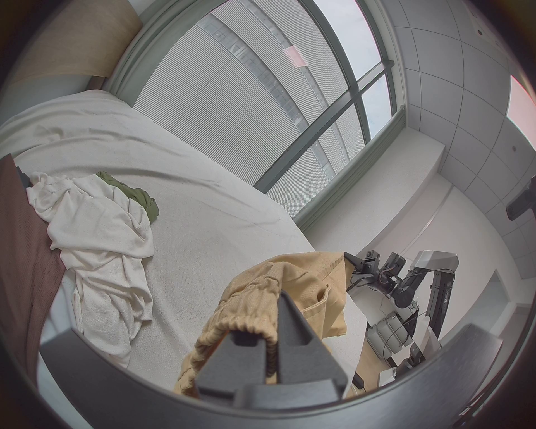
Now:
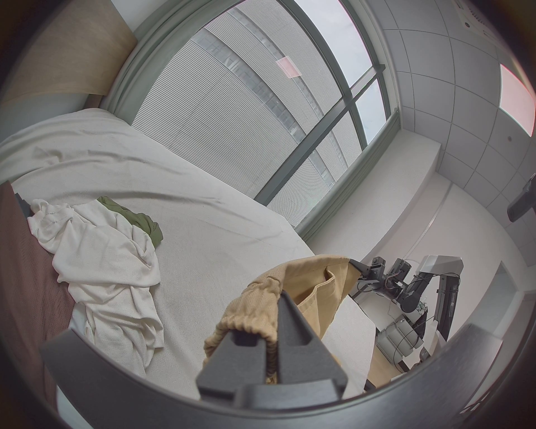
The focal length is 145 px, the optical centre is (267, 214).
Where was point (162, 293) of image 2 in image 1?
[154, 266]
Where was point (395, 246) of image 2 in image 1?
[391, 243]
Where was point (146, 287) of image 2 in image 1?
[139, 258]
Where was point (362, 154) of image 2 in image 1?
[364, 148]
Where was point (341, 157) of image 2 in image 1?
[343, 150]
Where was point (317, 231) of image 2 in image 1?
[315, 222]
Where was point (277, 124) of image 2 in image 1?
[280, 112]
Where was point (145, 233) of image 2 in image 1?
[141, 207]
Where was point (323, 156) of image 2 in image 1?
[326, 148]
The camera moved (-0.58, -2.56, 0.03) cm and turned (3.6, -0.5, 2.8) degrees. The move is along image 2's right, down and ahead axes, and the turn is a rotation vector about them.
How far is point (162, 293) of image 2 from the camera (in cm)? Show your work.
Same point in image 1: (154, 266)
Lens distortion: too large to triangulate
Estimated depth ≈ 20.7 cm
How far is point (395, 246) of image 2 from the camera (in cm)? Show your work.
Same point in image 1: (391, 243)
Lens distortion: too large to triangulate
Estimated depth ≈ 200.7 cm
